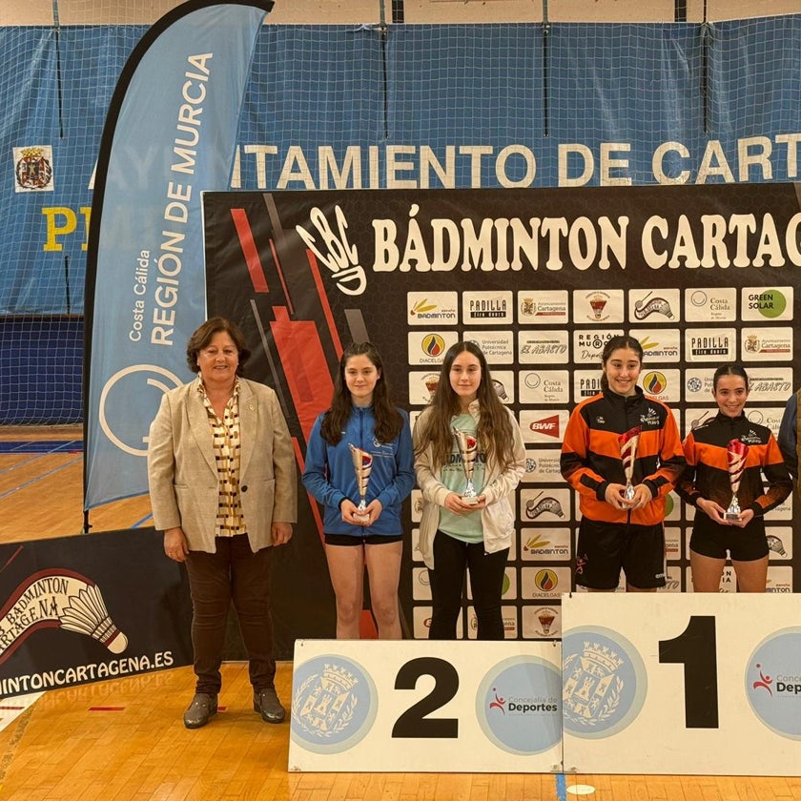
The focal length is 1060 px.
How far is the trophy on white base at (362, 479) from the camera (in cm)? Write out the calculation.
Endpoints: (356, 446), (366, 515)
Physical size: about 31.3 cm
Apparent size = sqrt((366 - 356)^2 + (515 - 446)^2) = 70 px
Depth = focal length * physical size / apparent size = 1060 * 31.3 / 70 = 474.0 cm
